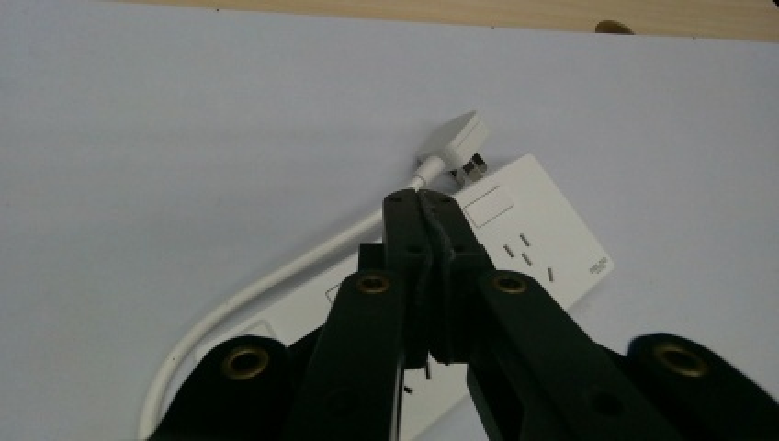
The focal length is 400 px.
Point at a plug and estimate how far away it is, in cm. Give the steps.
Pixel: (456, 142)
Endpoints: (444, 167), (486, 126)
Size in the image = √((486 - 444)² + (167 - 126)²) = 59 px
Actual size ≈ 3.5 cm
Distance from the camera = focal length × actual size / size in the image = 400 × 3.5 / 59 = 23.7 cm
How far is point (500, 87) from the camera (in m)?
0.289
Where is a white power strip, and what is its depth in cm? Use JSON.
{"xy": [539, 243], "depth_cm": 22.3}
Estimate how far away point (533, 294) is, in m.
0.072
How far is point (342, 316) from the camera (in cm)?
6.7
